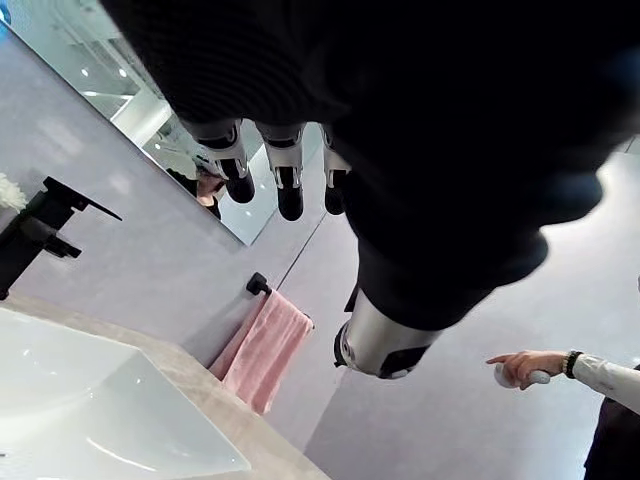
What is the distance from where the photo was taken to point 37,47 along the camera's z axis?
0.394m

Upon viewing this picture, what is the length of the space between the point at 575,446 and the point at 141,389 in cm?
149.9

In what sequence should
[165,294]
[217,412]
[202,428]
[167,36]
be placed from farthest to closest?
1. [165,294]
2. [217,412]
3. [202,428]
4. [167,36]

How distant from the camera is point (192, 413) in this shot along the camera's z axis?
40.2cm

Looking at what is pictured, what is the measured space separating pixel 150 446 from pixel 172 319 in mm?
362

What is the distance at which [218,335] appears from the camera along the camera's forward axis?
824mm

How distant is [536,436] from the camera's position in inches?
47.09

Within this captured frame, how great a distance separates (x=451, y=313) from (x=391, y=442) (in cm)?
155.2

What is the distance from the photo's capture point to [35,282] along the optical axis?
46.2 centimetres

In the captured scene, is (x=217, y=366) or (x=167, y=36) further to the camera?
(x=217, y=366)

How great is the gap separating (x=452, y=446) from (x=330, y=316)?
752 millimetres

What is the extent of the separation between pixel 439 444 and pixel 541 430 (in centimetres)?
40.0

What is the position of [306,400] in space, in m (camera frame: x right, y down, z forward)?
(-0.099, 0.663, 1.340)

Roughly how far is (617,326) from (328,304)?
1.214 metres

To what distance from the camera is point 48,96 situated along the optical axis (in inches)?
16.46

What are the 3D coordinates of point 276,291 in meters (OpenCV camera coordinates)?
(-0.161, 0.127, 0.931)

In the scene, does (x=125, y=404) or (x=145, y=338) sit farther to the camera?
(x=145, y=338)

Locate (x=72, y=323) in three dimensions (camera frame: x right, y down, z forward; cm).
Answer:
(-40.9, 11.6, 48.2)

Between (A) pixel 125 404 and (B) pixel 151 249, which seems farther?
(B) pixel 151 249

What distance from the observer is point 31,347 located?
1.270ft

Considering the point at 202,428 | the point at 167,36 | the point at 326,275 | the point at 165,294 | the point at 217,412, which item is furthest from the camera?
the point at 326,275

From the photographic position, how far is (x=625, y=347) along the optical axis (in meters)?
1.224

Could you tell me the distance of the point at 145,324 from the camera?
0.641 meters
